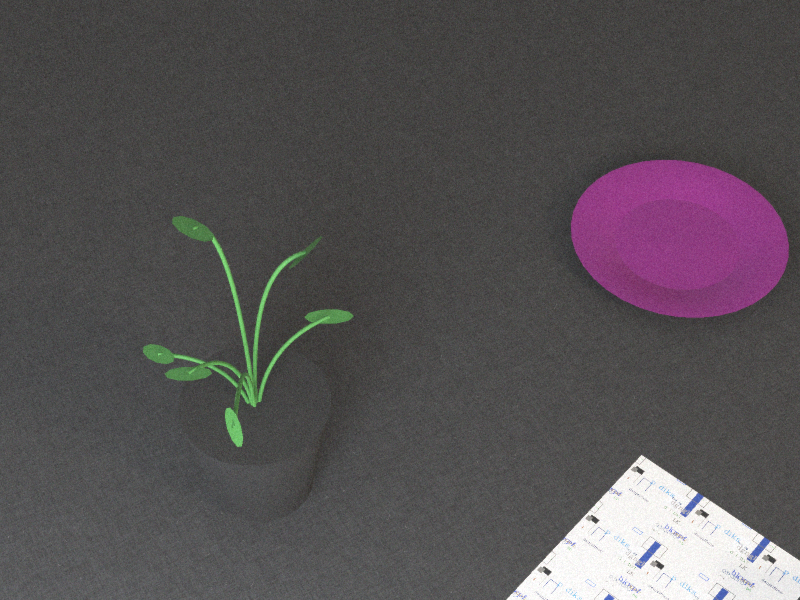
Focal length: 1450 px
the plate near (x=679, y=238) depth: 1.70 meters
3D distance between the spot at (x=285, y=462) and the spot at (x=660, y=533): 0.39 meters
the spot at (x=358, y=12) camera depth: 1.98 meters
